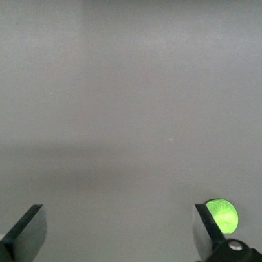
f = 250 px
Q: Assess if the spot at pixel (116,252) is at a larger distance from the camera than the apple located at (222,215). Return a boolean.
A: true
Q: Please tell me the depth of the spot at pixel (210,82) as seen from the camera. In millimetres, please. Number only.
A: 548
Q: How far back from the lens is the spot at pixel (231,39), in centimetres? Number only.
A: 52.7
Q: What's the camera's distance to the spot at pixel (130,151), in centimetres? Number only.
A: 58.6
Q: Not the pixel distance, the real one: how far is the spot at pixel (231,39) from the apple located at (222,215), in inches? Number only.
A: 15.0
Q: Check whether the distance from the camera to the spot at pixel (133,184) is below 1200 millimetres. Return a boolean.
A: true
